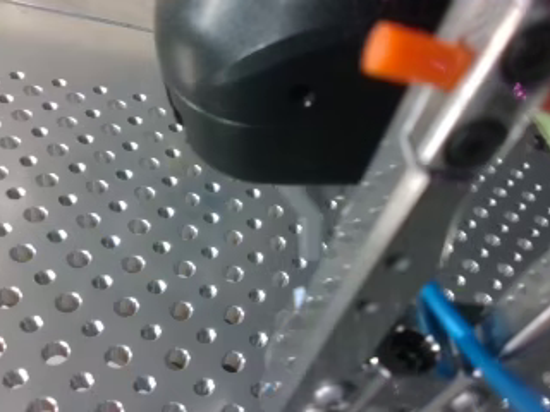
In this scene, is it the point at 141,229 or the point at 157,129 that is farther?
the point at 157,129

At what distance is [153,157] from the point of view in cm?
25.4

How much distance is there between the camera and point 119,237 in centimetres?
21.6

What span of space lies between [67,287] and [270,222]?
91mm

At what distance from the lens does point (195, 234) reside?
22.8 centimetres

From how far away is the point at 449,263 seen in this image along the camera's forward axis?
25.3 cm

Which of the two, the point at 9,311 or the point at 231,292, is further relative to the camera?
the point at 231,292

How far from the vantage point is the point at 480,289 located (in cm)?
24.7

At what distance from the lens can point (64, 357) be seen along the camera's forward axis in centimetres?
17.8

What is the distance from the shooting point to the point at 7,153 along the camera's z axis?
0.232m

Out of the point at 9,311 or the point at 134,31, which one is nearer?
the point at 9,311

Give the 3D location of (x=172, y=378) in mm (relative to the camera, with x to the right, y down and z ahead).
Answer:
(-35, 60, 181)

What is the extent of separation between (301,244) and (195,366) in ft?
0.244

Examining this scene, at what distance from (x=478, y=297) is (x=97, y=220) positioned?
175mm

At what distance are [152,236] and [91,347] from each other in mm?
55

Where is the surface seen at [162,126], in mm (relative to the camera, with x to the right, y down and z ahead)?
(-58, -41, 271)

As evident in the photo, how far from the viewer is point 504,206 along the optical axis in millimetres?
297

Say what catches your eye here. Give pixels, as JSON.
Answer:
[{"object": "blue cable", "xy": [471, 347]}]
